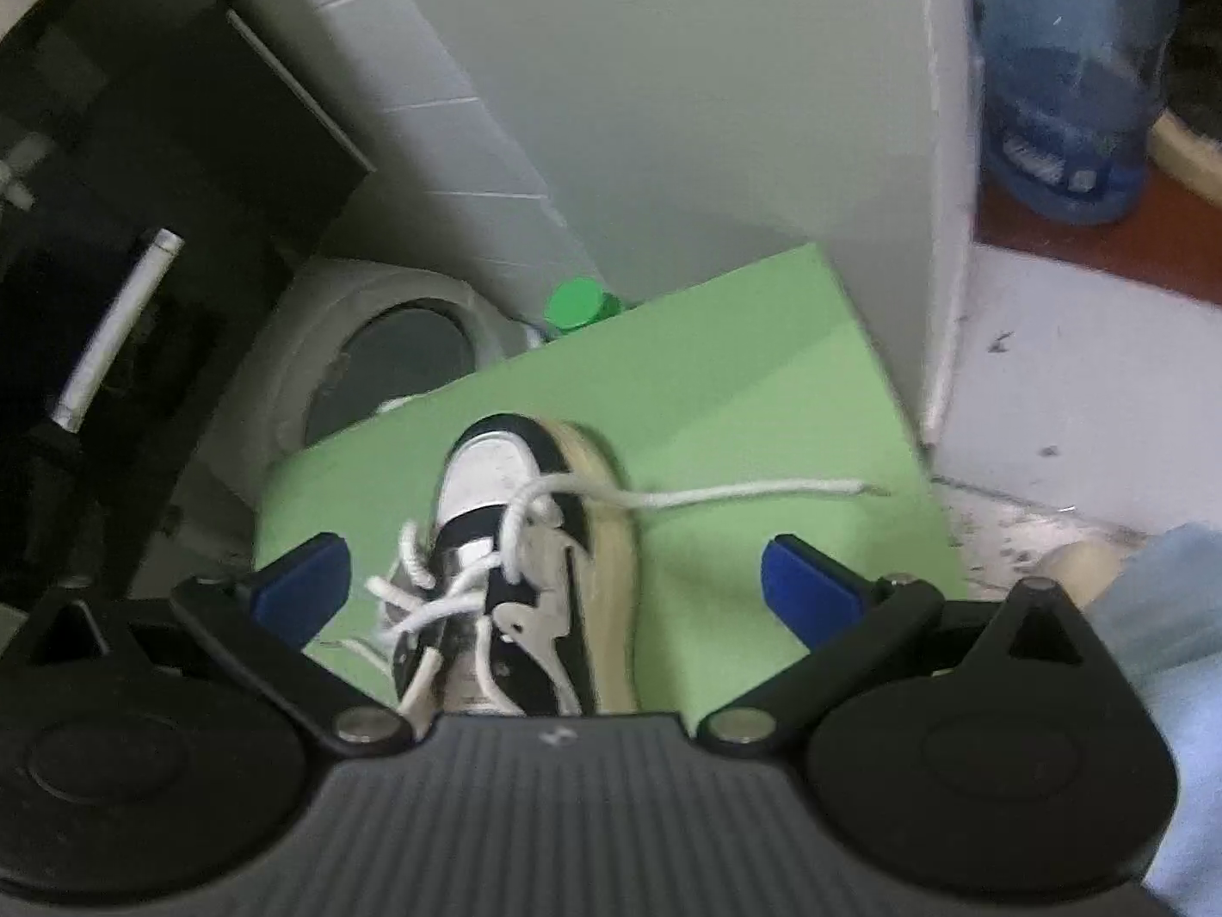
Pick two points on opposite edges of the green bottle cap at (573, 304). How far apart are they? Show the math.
Physical size ~ 5.1 cm
Endpoints: (545, 316), (607, 291)
Size in pixels = sqrt((607 - 545)**2 + (316 - 291)**2) = 67 px
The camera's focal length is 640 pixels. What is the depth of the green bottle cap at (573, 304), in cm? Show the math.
Depth = focal length * physical size / size in pixels = 640 * 5.1 / 67 = 48.7 cm
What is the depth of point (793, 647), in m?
0.263
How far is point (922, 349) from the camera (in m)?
0.394
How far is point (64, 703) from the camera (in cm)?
4.4
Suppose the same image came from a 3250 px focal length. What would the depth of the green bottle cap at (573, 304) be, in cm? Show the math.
Depth = focal length * physical size / size in pixels = 3250 * 5.1 / 67 = 247.4 cm
